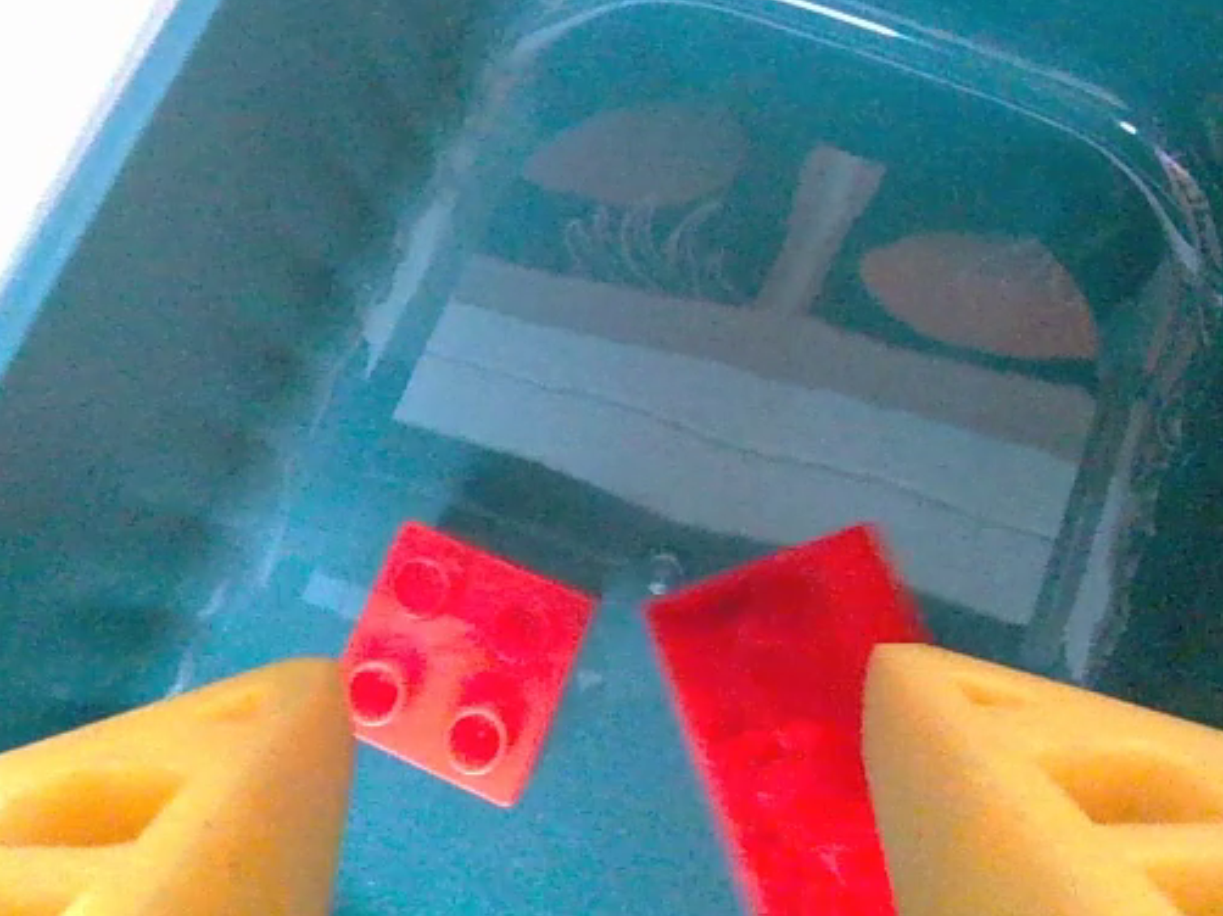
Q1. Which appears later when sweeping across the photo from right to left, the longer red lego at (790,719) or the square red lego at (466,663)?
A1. the square red lego

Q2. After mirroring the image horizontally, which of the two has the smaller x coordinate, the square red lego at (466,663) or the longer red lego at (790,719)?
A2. the longer red lego

